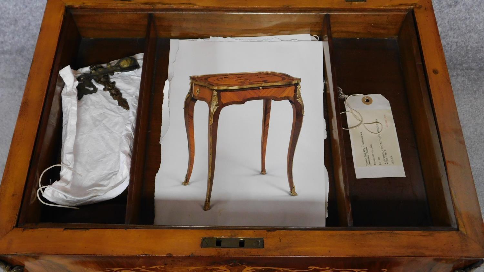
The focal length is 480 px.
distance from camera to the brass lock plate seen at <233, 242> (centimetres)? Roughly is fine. 53 cm
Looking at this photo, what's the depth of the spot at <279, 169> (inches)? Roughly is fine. 25 in
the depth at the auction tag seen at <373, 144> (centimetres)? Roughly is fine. 64 cm
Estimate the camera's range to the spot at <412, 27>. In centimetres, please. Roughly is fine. 65 cm
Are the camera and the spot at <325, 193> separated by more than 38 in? no
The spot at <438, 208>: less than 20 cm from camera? no
